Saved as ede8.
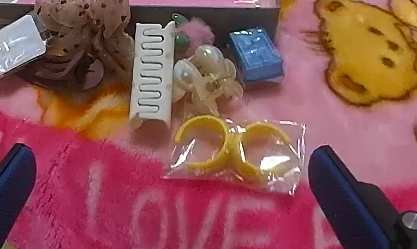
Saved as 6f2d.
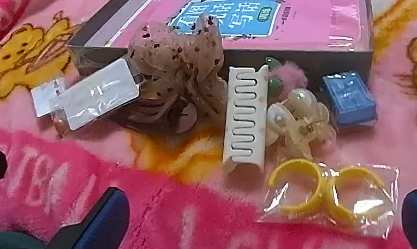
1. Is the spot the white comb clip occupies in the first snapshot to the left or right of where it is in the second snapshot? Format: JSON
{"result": "left"}
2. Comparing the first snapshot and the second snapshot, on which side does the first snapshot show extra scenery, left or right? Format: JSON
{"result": "right"}
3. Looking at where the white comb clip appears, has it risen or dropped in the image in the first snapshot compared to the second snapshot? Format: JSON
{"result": "risen"}
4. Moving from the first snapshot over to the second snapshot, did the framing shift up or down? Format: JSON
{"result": "up"}
